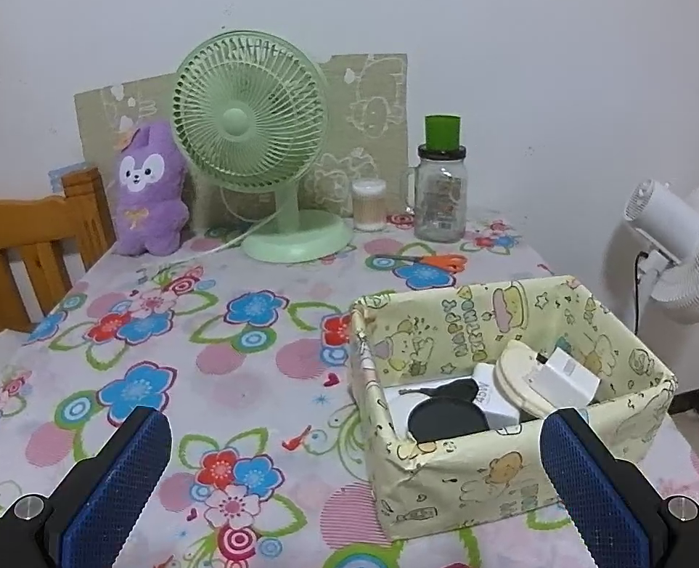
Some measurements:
How far into the scene is the spot at x=248, y=341, counting from the camera? Answer in meters. Digits only.
Answer: 0.47
Give me the range from the camera to the spot at x=497, y=22. Answer in meters. Digits only.
Answer: 0.64
Kindly provide the distance between the spot at x=99, y=188 and the white charger block at x=567, y=373. Answer in meters. Digits only.
Answer: 0.79
Depth estimate for the yellow box at x=510, y=469, please. Answer in meters. Digits only.
Answer: 0.21
Is it more than 0.7 metres from the camera to the white charger block at x=567, y=373? Reply YES or NO.
Answer: NO
What is the distance between the spot at x=467, y=502 and the yellow box at x=510, y=469, measured point to point? Answer in meters. Digits only.
Answer: 0.03
How much further from the lens than the spot at x=276, y=511 is the spot at x=99, y=188? Answer in meters. Digits only.
Answer: 0.44
What's the depth of the spot at x=163, y=319 in this frame? Answer in meters. Digits only.
Answer: 0.51
